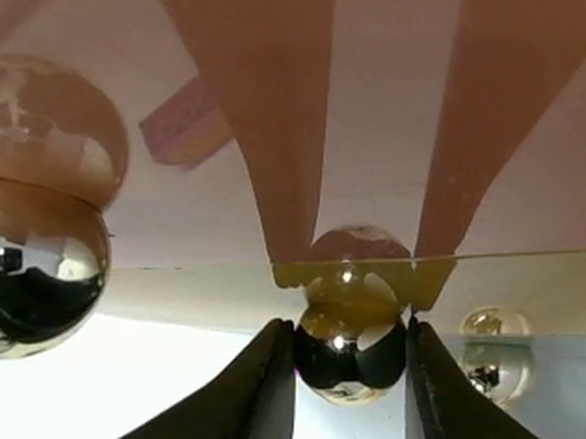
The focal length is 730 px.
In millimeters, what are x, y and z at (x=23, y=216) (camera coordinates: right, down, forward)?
(-33, 0, 95)

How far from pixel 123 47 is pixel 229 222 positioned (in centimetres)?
4.7

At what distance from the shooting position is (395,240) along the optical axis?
4.67 inches

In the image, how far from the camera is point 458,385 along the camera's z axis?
10.4 cm

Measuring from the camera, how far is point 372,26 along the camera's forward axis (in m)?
0.065

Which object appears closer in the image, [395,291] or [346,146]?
[346,146]

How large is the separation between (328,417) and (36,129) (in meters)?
0.237

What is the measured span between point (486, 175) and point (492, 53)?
0.027 metres

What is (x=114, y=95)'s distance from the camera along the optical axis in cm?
8.0

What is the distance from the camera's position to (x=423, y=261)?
0.130 meters

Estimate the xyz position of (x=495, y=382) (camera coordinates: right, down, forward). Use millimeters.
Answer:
(57, 46, 197)

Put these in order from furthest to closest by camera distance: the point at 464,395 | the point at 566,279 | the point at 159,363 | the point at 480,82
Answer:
the point at 159,363 → the point at 566,279 → the point at 464,395 → the point at 480,82

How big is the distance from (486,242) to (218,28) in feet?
0.216

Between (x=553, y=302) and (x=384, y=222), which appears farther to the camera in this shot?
(x=553, y=302)

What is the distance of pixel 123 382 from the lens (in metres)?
0.384

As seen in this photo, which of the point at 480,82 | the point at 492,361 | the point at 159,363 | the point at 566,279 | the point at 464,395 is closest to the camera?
the point at 480,82

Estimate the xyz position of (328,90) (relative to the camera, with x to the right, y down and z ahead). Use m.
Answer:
(0.004, -0.013, 0.075)

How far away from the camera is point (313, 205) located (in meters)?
0.106

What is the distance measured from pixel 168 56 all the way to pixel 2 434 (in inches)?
16.53

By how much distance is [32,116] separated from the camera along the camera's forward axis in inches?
3.38

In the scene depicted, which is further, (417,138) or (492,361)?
(492,361)

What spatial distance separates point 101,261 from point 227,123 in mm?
30

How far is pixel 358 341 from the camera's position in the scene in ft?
0.449
